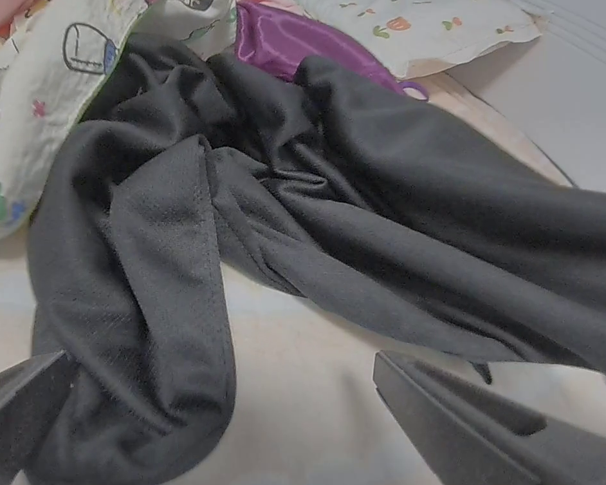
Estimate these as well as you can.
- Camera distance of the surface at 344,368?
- The camera is 0.147 m from the surface at 344,368.
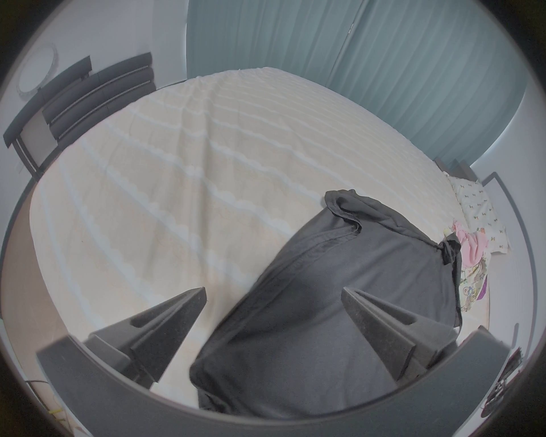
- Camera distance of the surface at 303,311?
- The camera is 0.140 m from the surface at 303,311.
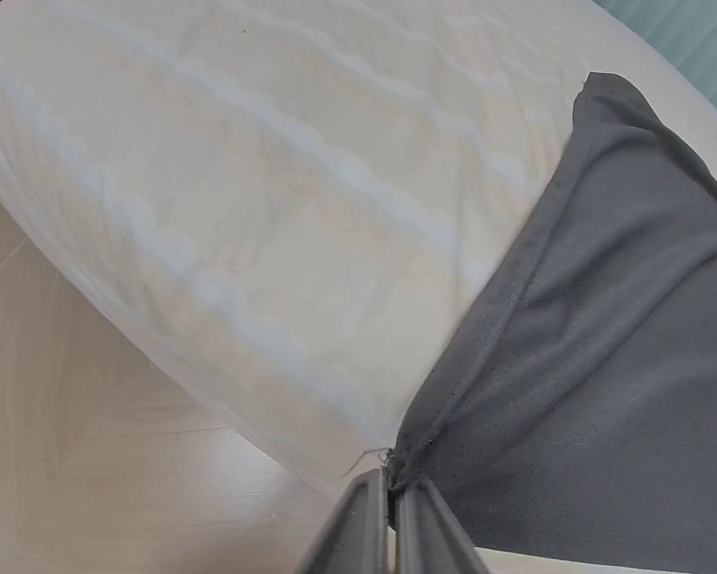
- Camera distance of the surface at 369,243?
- The camera is 0.130 m from the surface at 369,243.
